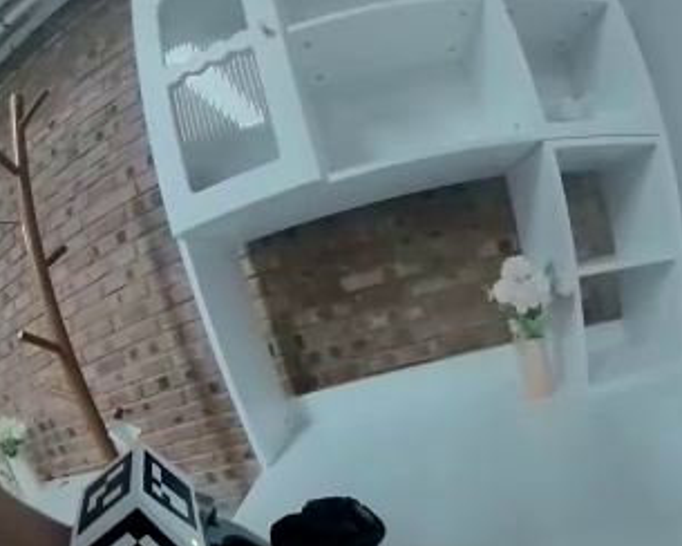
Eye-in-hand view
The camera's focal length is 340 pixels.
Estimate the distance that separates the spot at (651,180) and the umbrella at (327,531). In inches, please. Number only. 34.8
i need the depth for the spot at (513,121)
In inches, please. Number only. 26.0
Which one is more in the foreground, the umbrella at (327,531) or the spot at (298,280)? umbrella at (327,531)
